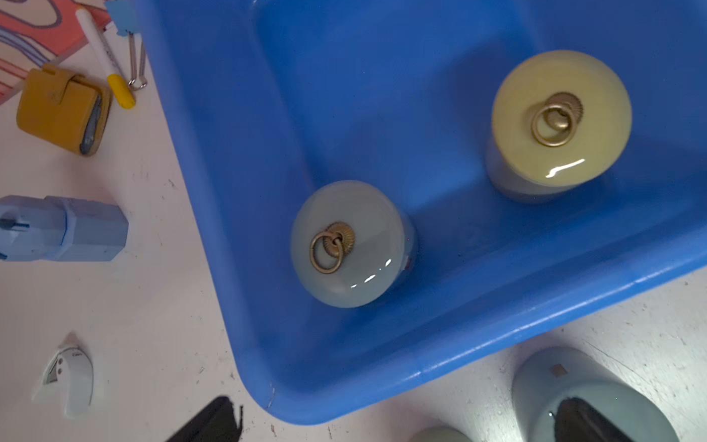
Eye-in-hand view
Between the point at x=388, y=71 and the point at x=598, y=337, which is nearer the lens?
point at x=598, y=337

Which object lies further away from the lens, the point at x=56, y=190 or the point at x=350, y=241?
point at x=56, y=190

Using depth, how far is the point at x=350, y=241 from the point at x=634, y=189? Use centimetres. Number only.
21.4

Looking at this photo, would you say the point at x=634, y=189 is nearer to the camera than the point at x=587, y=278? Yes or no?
no

